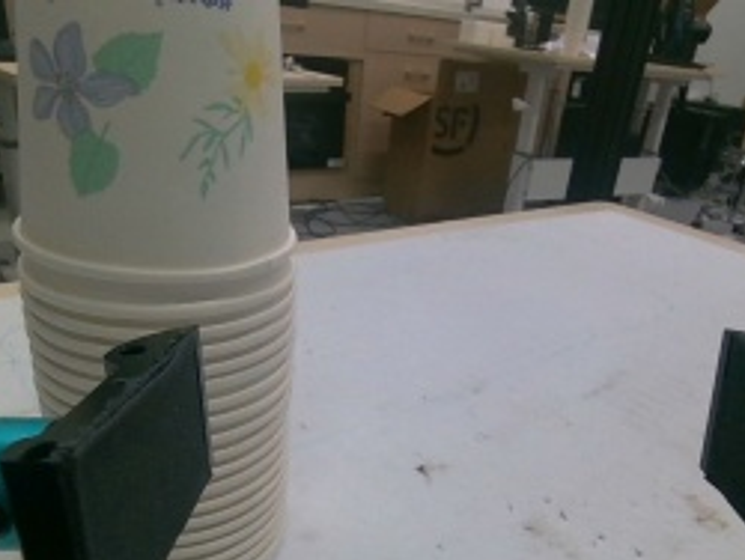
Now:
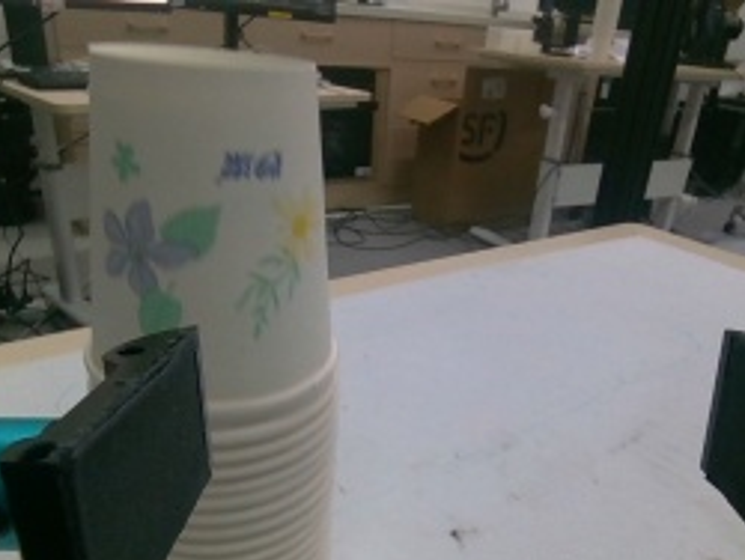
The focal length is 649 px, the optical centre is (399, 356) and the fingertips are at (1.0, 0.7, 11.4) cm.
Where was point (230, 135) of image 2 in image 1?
out of view
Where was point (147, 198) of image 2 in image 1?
[78, 20]
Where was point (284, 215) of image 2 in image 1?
[235, 57]
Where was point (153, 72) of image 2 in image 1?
out of view
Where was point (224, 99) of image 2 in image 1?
out of view
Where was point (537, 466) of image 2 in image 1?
[508, 408]
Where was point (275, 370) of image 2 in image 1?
[224, 239]
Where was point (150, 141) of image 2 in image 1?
out of view
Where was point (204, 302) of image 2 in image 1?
[143, 148]
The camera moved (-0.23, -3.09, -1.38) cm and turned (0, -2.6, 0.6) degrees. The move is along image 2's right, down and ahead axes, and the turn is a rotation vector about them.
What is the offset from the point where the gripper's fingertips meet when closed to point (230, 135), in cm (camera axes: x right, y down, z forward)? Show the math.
Same point in image 1: out of view, so can't triangulate
Estimated depth ≈ 14.0 cm
Right of the camera = (x - centre x) × depth / focal length = (230 - 399) × 14.0 / 649 = -3.6 cm
Down from the camera = (y - centre y) × depth / focal length = (135 - 356) × 14.0 / 649 = -4.8 cm
From the fingertips = (right, down, depth) - fingertips = (-3.6, -4.8, 14.0) - (1.0, 0.7, 11.4) = (-4.6, -5.5, 2.6) cm
Between the fingers? no
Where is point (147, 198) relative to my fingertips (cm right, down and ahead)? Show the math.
Same point in image 1: (78, 20)
Lens distortion: small
Corrected for the turn = (78, 20) rotated by (0, 2.6, -0.6) degrees = (110, 30)
Parallax in y = 30 - 198 = -168 px
Pixels from centre = 30 - 356 = -326 px
Depth = (focal length × move down - pixels from centre × move ahead) / parallax = (649 × (-3.09) - (-326) × (-1.38)) / (-168) = (-2005.41 - 449.88) / (-168) = -2455.29 / (-168) = 14.6 cm
Right of the camera = (x - centre x) × depth / focal length = (147 - 399) × 14.6 / 649 = -5.7 cm
Down from the camera = (y - centre y) × depth / focal length = (198 - 356) × 14.6 / 649 = -3.6 cm
From the fingertips = (right, down, depth) - fingertips = (-5.7, -3.6, 14.6) - (1.0, 0.7, 11.4) = (-6.7, -4.3, 3.2) cm
Between the fingers? no
